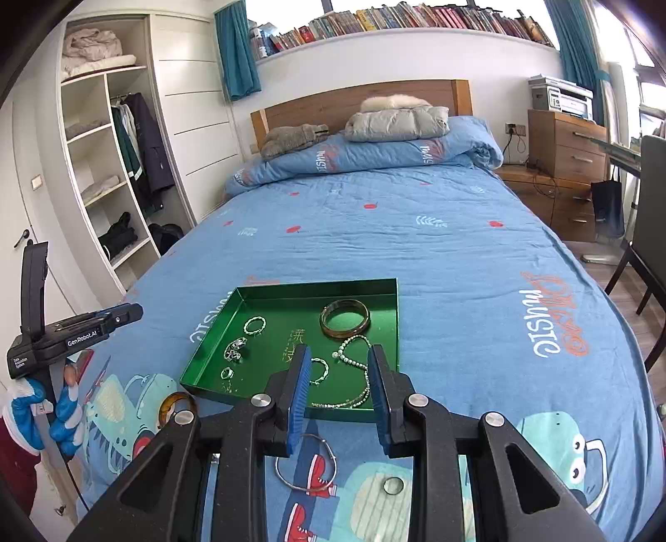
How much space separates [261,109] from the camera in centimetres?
155.4

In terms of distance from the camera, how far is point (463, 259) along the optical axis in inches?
18.72

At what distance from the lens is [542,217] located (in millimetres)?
1198

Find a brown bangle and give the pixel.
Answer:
(344,319)

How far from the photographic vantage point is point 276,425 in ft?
0.232

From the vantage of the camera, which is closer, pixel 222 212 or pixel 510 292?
pixel 510 292

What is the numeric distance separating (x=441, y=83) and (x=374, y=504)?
1919 mm

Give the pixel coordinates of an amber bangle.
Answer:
[177, 405]

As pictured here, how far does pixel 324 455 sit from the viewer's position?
0.765 ft

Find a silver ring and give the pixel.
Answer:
(393, 486)

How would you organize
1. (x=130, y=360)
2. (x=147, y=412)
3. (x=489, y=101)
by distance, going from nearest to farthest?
(x=147, y=412), (x=130, y=360), (x=489, y=101)

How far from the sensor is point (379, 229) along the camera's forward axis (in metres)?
0.644

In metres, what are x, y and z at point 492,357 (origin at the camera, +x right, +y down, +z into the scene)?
(0.200, 0.095, 0.284)

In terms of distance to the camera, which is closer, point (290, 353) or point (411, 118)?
point (290, 353)

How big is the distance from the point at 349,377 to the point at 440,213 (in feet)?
1.841

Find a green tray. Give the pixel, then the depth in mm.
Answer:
(208,359), 369 mm

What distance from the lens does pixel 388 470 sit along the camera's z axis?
0.208 metres

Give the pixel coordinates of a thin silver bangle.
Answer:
(306, 463)

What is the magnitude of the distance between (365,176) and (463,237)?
2.402 ft

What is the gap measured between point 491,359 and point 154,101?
6.409ft

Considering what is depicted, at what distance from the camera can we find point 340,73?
4.362 ft

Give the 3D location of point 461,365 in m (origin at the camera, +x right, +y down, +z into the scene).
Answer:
(0.156, 0.103, 0.288)

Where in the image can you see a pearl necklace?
(367,386)
